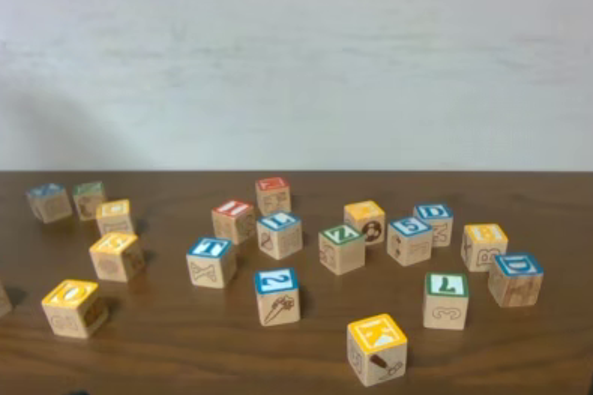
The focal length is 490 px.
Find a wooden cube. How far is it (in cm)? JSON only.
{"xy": [377, 343], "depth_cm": 30.4}
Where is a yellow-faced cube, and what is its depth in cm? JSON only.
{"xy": [74, 305], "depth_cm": 34.0}
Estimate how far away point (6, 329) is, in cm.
36.6
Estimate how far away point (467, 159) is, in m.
0.600
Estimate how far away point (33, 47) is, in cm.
55.1
